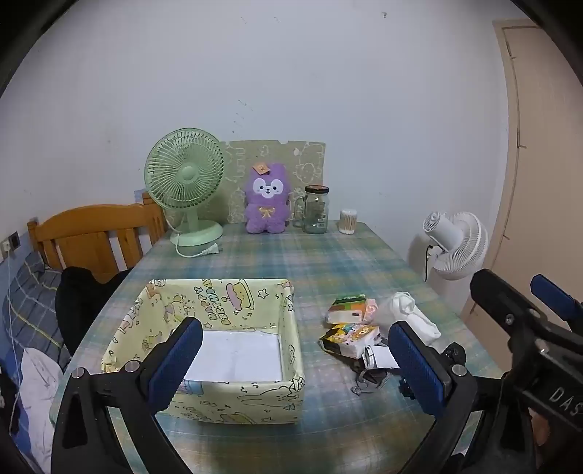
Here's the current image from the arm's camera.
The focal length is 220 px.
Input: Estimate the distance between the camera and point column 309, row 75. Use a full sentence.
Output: The range from the camera to point column 309, row 75 is 553mm.
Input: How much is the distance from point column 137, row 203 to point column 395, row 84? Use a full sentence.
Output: In the real scene, point column 137, row 203 and point column 395, row 84 are separated by 1027mm, point to point.
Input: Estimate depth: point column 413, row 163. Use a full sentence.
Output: From the viewpoint of this photo, point column 413, row 163 is 733mm away.
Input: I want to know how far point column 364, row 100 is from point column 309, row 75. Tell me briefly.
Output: Point column 364, row 100 and point column 309, row 75 are 209mm apart.
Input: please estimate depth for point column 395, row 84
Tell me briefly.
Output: Point column 395, row 84 is at a depth of 580mm.
